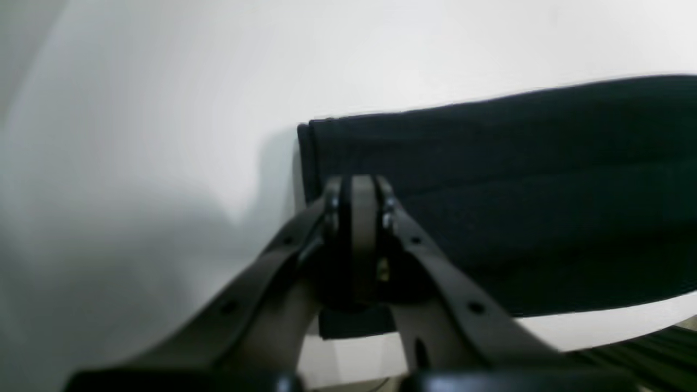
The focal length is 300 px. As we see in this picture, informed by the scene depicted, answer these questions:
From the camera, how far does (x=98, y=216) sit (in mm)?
237

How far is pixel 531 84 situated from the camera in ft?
0.700

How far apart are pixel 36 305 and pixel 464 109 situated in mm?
365

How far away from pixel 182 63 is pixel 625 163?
1.099 feet

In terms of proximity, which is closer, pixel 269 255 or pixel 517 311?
pixel 269 255

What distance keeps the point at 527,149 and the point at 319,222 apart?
0.163 metres

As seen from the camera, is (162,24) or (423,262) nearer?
(423,262)

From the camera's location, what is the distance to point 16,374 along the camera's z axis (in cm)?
23.3

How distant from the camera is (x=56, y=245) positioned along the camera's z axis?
0.780ft

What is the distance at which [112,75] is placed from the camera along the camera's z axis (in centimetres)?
24.5

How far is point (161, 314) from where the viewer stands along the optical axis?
0.744ft

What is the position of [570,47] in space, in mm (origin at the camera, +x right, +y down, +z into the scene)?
(158, -111, 213)

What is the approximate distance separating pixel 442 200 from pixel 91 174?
278 mm

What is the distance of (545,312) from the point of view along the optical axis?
0.188 meters

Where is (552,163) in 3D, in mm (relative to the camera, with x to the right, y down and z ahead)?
(130, -23, 194)

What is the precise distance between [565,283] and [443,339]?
173 mm

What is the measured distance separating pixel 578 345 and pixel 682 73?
0.206 meters

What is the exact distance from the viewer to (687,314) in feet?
0.622

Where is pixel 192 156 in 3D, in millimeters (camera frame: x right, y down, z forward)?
(-129, -34, 235)

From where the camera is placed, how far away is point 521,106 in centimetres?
19.8

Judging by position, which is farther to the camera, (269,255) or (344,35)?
(344,35)
